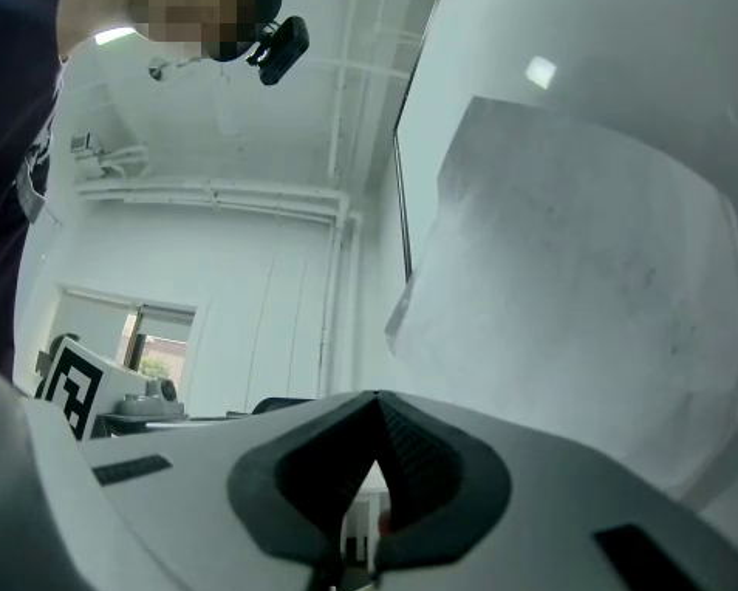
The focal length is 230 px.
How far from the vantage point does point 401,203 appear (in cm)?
36.2

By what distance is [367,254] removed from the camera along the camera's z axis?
232.9 cm

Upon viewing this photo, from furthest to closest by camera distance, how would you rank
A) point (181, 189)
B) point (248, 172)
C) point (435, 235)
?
point (248, 172)
point (181, 189)
point (435, 235)

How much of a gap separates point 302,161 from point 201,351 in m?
2.274

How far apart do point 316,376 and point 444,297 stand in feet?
5.878

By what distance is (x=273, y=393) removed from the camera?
1.685 metres

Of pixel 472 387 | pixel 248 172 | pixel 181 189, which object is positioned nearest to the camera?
pixel 472 387

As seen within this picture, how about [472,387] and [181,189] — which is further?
[181,189]

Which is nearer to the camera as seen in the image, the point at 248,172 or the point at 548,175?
the point at 548,175

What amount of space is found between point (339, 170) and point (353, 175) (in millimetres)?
180

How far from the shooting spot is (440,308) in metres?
0.191

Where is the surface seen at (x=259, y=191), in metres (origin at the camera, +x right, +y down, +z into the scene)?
(-1.038, -0.964, 1.958)

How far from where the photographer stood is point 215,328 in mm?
1788

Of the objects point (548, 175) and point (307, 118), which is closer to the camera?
point (548, 175)

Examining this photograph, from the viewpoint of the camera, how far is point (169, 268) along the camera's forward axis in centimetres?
190.1

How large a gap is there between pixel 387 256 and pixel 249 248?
1353 mm

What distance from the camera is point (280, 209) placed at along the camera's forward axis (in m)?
2.178

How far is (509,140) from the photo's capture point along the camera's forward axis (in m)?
0.094

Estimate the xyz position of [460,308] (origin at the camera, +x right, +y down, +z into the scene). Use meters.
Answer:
(0.065, 0.010, 0.160)

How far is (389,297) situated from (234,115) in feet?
8.056

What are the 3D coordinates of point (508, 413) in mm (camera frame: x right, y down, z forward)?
(73, 64, 107)

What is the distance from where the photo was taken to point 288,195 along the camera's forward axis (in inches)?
84.79

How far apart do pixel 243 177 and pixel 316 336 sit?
2164 mm
